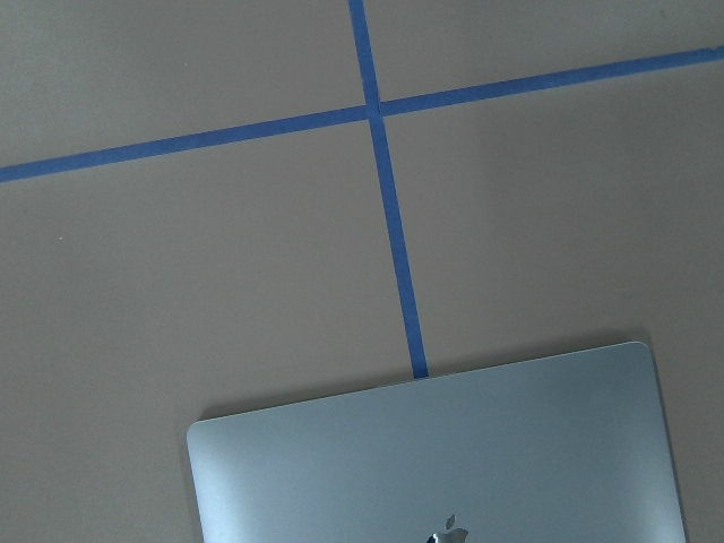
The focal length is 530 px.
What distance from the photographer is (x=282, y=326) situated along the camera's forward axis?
0.344 meters

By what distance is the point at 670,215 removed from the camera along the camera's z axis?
13.68 inches

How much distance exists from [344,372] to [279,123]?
16.9 centimetres

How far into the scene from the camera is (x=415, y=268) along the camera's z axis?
346 mm

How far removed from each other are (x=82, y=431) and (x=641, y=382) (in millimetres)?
363

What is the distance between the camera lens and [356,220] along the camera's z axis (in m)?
0.346

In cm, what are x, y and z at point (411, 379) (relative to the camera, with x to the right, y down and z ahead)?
(3.2, 6.9, 34.4)

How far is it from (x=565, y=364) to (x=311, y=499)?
0.599ft

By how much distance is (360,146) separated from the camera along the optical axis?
34.7cm

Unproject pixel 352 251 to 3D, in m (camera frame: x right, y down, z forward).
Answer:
(-0.007, -0.015, 0.346)

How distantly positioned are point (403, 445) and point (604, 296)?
16.3 cm

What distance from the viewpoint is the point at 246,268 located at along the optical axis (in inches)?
13.59

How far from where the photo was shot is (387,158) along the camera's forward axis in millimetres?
347

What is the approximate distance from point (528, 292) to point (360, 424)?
139 mm

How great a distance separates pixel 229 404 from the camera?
1.124 ft

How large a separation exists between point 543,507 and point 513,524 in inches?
0.87

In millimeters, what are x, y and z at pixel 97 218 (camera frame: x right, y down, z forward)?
(-174, -37, 345)

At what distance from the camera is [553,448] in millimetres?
335
